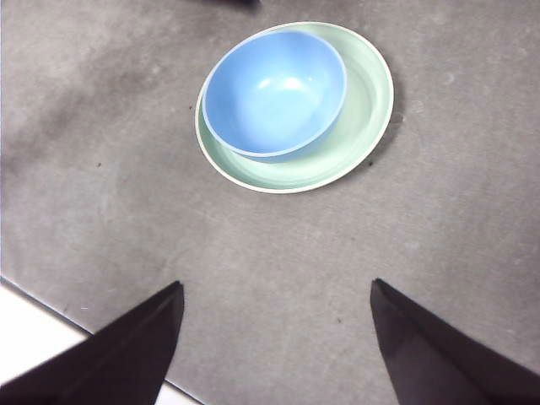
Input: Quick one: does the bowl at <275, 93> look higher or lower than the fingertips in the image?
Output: higher
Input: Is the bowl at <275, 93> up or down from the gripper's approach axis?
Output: up
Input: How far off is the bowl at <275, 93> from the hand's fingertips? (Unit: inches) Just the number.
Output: 13.0
